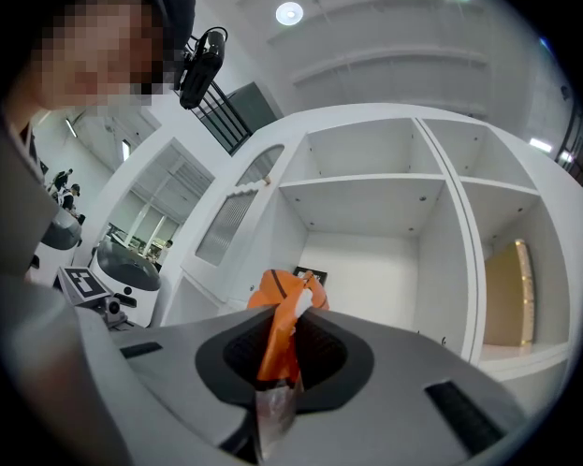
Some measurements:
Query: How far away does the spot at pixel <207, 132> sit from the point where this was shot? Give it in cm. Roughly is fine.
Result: Looks like 151 centimetres.
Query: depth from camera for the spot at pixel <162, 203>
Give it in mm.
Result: It's 3692 millimetres away.
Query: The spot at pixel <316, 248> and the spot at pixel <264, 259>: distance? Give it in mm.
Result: Approximately 215 millimetres.
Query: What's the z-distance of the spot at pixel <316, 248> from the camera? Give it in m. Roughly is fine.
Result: Maybe 0.49 metres.
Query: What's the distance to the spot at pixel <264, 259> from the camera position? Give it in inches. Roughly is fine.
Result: 14 inches, roughly.
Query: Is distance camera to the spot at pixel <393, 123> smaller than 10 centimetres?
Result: Nope
